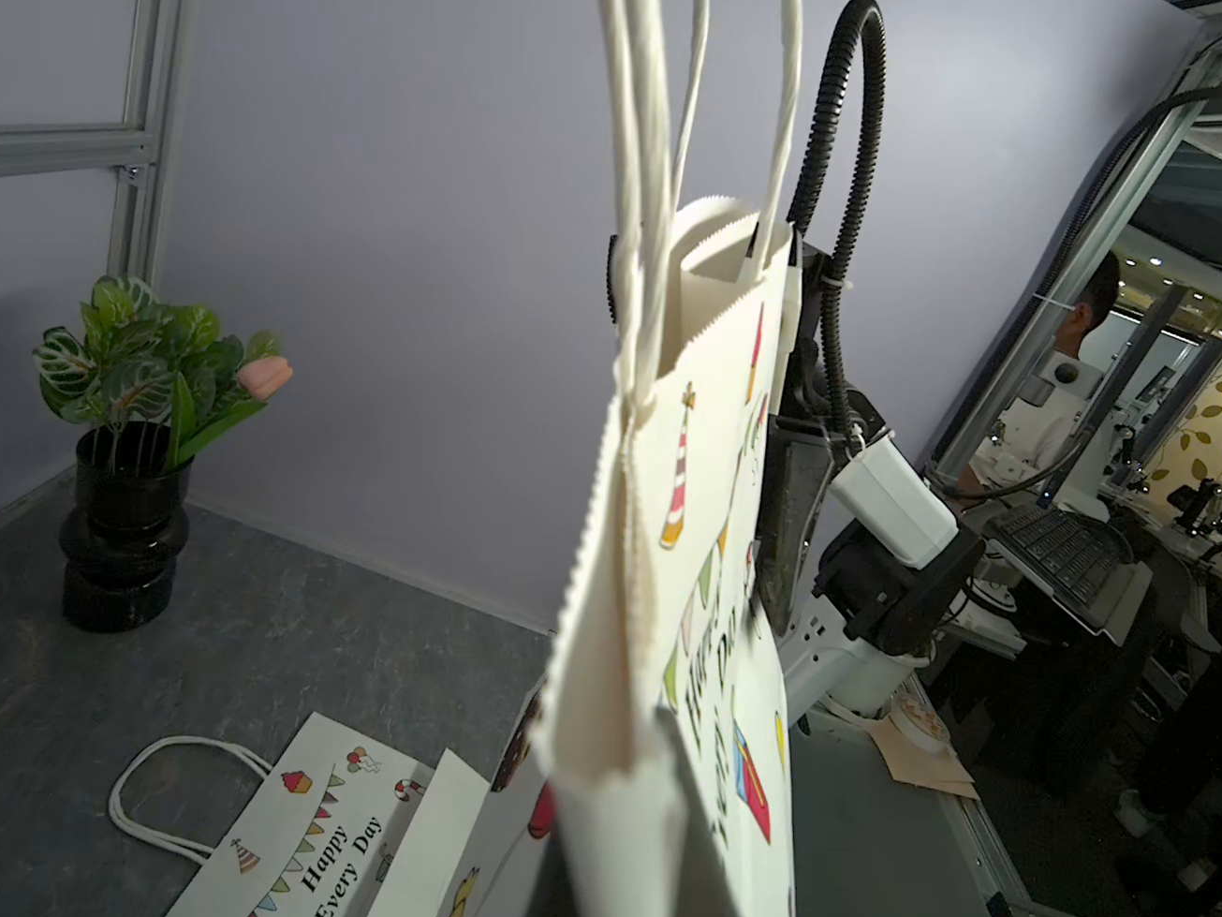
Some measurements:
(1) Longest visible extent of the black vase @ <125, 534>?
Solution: 19.3cm.
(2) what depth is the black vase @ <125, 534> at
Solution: 59.7cm.
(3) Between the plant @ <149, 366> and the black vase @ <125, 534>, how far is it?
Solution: 15.5cm.
